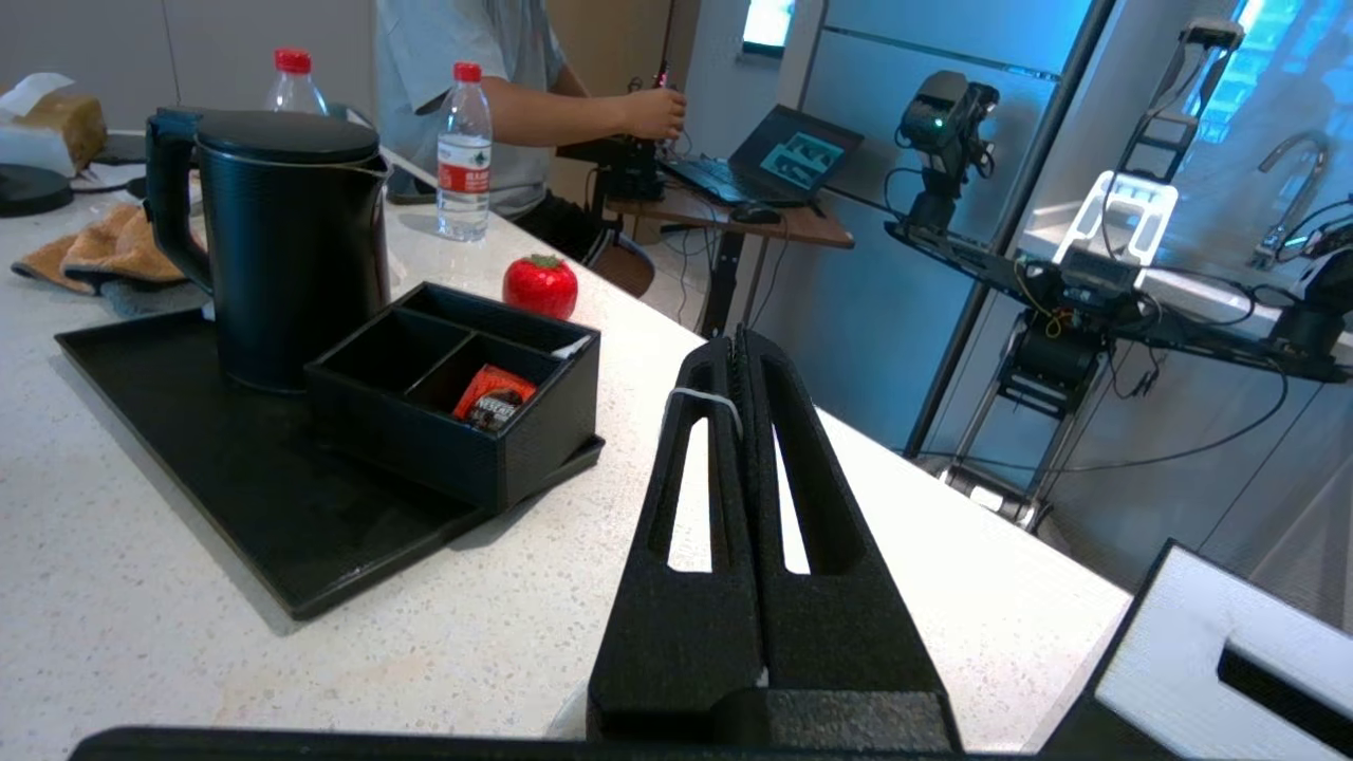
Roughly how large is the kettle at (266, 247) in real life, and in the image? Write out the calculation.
Actual size: about 20.6 cm
Endpoints: (264, 389), (269, 112)
Size in the image = sqrt((269 - 264)^2 + (389 - 112)^2) = 277 px
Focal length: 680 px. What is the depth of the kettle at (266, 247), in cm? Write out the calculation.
Depth = focal length * actual size / size in the image = 680 * 20.6 / 277 = 50.6 cm
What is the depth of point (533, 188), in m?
1.410
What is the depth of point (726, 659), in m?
0.071
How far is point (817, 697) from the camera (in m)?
0.064
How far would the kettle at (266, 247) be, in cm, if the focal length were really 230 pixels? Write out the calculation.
Depth = focal length * actual size / size in the image = 230 * 20.6 / 277 = 17.1 cm
